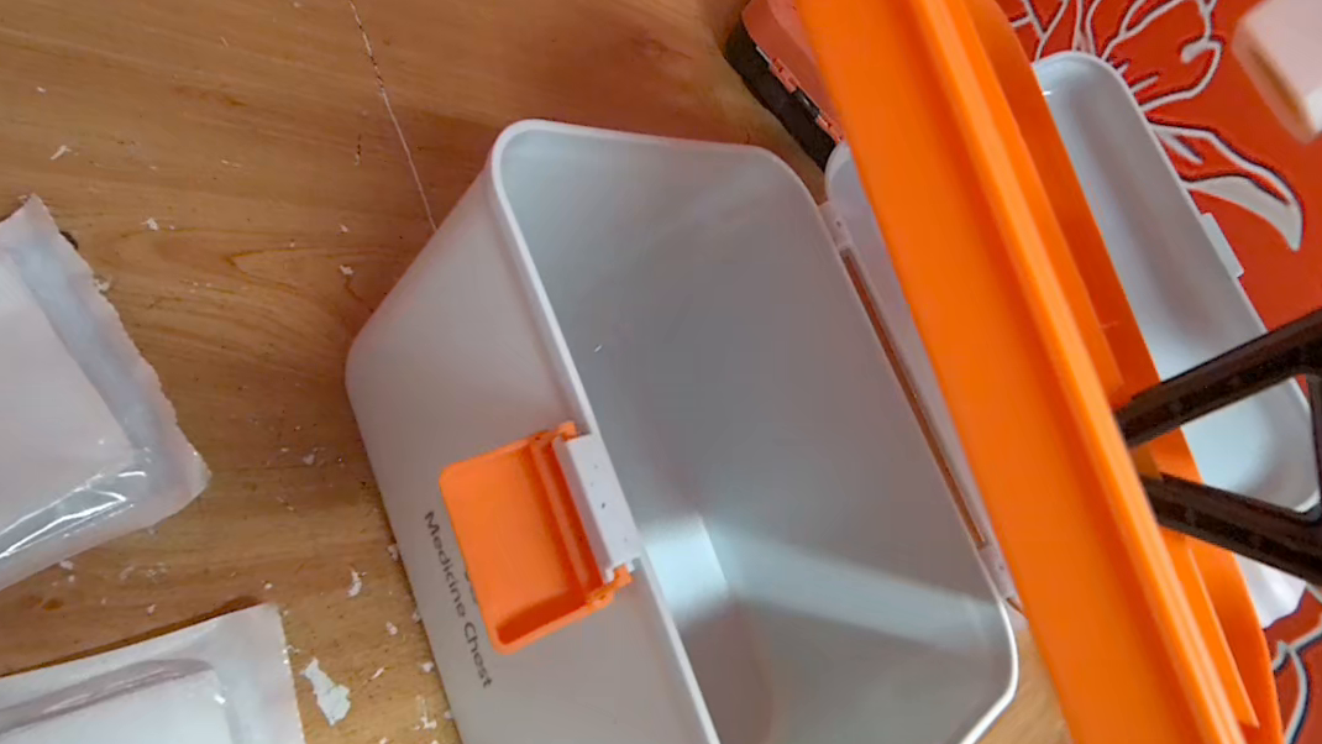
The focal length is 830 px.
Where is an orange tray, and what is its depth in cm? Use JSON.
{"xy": [1132, 597], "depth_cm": 17.3}
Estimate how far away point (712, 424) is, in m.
0.39
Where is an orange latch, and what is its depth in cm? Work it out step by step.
Pixel: (530, 499)
Opposite edges: (511, 445), (576, 620)
Span in pixels = √((576 - 511)² + (620 - 445)²) = 187 px
Real span ≈ 4.5 cm
Depth = focal length · real span / span in pixels = 830 · 4.5 / 187 = 20.0 cm
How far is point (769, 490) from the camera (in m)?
0.37
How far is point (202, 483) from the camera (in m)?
0.25
